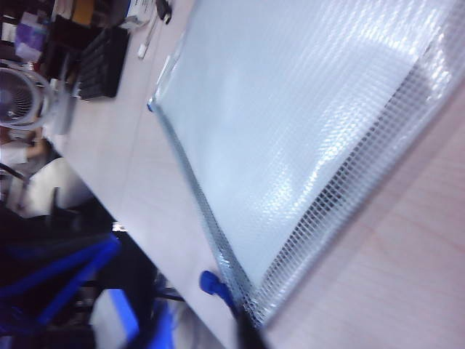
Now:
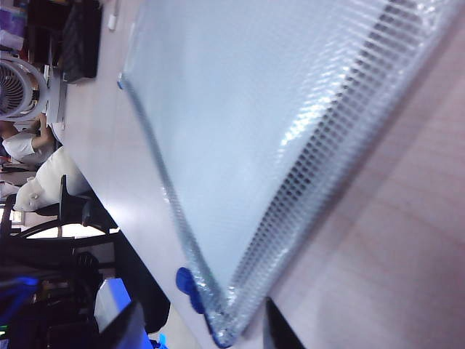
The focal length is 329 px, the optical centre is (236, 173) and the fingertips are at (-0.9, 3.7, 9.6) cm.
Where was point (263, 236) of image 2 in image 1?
[297, 238]
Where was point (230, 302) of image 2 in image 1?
[260, 295]
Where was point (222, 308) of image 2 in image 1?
[252, 301]
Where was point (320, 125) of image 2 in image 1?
[352, 154]
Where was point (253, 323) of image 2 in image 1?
[279, 314]
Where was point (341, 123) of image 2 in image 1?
[369, 154]
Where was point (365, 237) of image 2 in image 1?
[382, 240]
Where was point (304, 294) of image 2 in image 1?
[328, 286]
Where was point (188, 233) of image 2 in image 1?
[221, 238]
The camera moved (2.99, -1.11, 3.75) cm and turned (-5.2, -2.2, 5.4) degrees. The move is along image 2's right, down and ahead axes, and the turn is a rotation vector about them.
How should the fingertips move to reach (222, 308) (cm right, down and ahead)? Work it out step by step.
Same point in image 1: (252, 301)
Lens distortion: small
With the camera's turn undone = (252, 301) rotated by (5.2, 2.2, -5.4) degrees = (274, 266)
Disparity in x = 274 - 222 = 52 px
Pixels from centre = 274 - 236 = 38 px
Depth = (focal length * move right - pixels from centre * move ahead) / disparity = (329 * 2.99 - 38 * 3.75) / 52 = (983.71 - 142.5) / 52 = 841.21 / 52 = 16.2 cm
Right of the camera = (x - centre x) * depth / focal length = (222 - 236) * 16.2 / 329 = -0.7 cm
Down from the camera = (y - centre y) * depth / focal length = (308 - 173) * 16.2 / 329 = 6.6 cm
Offset = (right, down, depth) - fingertips = (-0.7, 6.6, 16.2) - (-0.9, 3.7, 9.6) = (0.2, 2.9, 6.6) cm
Would closing now pinch that exact spot? no
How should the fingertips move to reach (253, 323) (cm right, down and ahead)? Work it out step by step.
Same point in image 1: (279, 314)
Lens distortion: small
With the camera's turn undone = (279, 314) rotated by (5.2, 2.2, -5.4) degrees = (302, 276)
Disparity in x = 302 - 253 = 49 px
Pixels from centre = 302 - 236 = 66 px
Depth = (focal length * move right - pixels from centre * move ahead) / disparity = (329 * 2.99 - 66 * 3.75) / 49 = (983.71 - 247.5) / 49 = 736.21 / 49 = 15.0 cm
Right of the camera = (x - centre x) * depth / focal length = (253 - 236) * 15.0 / 329 = 0.8 cm
Down from the camera = (y - centre y) * depth / focal length = (323 - 173) * 15.0 / 329 = 6.8 cm
Offset = (right, down, depth) - fingertips = (0.8, 6.8, 15.0) - (-0.9, 3.7, 9.6) = (1.7, 3.1, 5.4) cm
Would closing now pinch that exact spot? no
